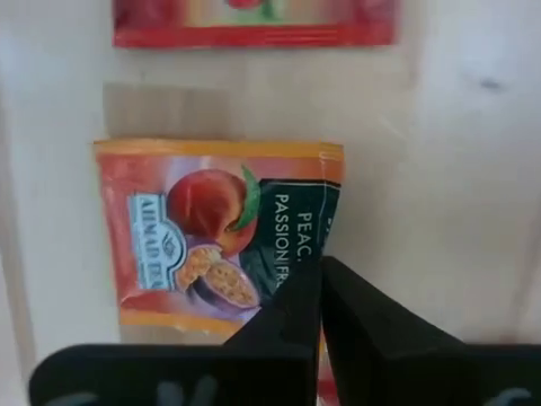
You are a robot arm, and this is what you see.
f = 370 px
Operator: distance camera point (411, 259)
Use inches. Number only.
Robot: 4.4
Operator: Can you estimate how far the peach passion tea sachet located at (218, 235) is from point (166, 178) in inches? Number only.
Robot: 0.9
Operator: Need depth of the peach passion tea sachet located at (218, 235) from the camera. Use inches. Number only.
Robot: 4.4
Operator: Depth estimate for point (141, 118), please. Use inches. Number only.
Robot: 4.4
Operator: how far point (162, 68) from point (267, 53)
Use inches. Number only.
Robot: 1.2
